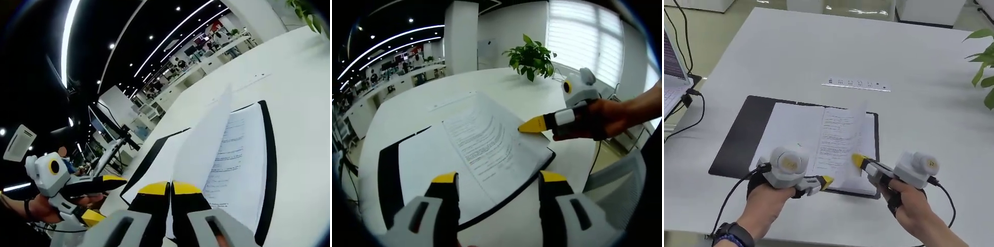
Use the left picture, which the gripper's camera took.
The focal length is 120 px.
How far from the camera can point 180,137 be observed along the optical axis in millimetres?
408

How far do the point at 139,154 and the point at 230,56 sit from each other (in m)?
4.63

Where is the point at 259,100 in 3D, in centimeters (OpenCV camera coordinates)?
(23.6, -6.3, 22.8)

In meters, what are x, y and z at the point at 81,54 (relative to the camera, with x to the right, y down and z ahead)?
(-2.149, -1.802, 2.141)

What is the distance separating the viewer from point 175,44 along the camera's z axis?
527.4cm

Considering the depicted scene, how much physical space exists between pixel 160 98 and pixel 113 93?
271.5 centimetres

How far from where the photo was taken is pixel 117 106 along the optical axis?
4461 millimetres

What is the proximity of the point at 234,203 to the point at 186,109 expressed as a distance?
549 mm

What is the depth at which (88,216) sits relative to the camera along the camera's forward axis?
0.321 feet

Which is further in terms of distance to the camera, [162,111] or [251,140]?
[162,111]

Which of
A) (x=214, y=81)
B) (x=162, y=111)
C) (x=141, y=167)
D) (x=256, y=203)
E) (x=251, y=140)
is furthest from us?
(x=162, y=111)

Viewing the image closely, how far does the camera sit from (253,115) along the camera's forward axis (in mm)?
205

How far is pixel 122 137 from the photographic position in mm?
726

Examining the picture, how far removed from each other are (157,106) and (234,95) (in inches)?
121.03

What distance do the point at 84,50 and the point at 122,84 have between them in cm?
313.4

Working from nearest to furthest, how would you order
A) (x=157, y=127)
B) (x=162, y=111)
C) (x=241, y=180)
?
(x=241, y=180) → (x=157, y=127) → (x=162, y=111)

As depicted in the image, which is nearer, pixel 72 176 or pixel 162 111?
pixel 72 176

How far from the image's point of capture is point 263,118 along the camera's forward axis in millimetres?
181

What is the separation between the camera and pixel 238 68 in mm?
507

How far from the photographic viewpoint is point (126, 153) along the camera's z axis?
1893 mm

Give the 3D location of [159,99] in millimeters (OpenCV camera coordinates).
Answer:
(-161, -615, 3051)

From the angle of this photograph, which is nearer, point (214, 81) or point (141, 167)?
point (141, 167)

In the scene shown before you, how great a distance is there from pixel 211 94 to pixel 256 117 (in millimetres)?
341
